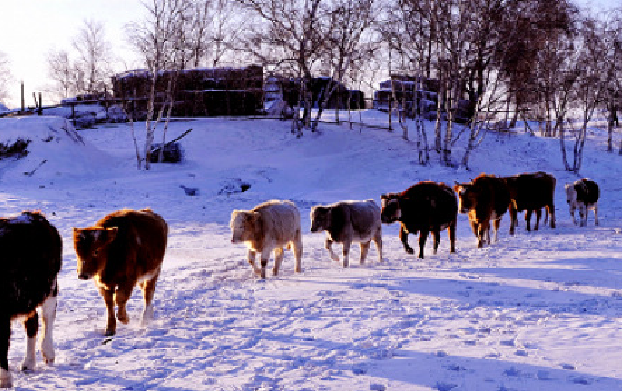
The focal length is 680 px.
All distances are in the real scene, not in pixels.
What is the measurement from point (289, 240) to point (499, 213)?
6.69m

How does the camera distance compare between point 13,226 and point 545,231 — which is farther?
point 545,231

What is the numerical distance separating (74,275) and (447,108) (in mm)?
21073

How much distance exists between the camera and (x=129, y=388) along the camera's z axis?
6.02 m

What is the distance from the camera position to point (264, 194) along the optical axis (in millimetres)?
23940

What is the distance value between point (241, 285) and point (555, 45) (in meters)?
24.2

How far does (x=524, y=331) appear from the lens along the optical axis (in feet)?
25.0

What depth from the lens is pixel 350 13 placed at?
31.4 m

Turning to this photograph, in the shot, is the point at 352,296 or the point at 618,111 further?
the point at 618,111

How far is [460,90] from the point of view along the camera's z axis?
29.8 metres

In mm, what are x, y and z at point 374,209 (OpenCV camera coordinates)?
(1240, 266, 13220)

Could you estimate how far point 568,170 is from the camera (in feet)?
103

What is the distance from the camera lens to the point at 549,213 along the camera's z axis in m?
20.1

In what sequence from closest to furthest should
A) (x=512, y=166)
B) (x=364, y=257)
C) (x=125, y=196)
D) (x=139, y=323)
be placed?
(x=139, y=323) → (x=364, y=257) → (x=125, y=196) → (x=512, y=166)

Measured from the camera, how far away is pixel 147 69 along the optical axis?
2991 centimetres

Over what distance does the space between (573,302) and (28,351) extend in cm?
677

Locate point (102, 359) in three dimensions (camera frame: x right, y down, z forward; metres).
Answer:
(-2.10, 1.65, 6.96)

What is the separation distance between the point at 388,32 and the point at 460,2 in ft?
12.3

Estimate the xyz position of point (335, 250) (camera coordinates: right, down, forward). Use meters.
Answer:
(0.56, 1.24, 15.56)

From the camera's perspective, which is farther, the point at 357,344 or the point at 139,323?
the point at 139,323

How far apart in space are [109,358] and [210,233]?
33.7 ft

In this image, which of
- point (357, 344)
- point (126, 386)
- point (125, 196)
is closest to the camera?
point (126, 386)

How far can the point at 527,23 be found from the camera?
28306 mm
